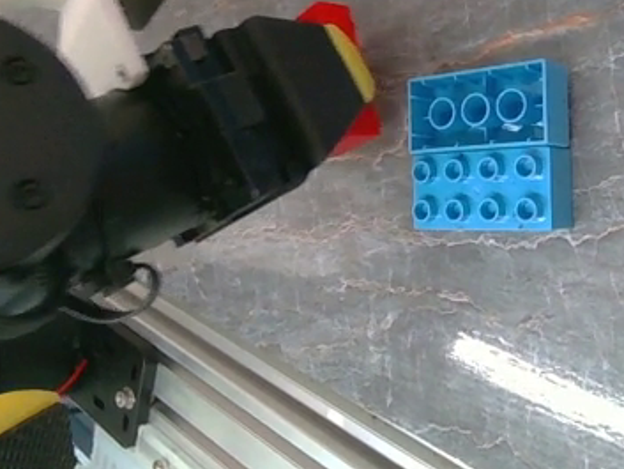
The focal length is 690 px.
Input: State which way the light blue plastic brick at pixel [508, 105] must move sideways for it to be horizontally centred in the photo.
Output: left
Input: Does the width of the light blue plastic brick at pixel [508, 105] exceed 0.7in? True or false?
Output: true
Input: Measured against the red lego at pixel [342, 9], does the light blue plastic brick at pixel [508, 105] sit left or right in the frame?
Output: right
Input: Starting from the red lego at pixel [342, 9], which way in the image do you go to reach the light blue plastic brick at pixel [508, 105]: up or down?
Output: down
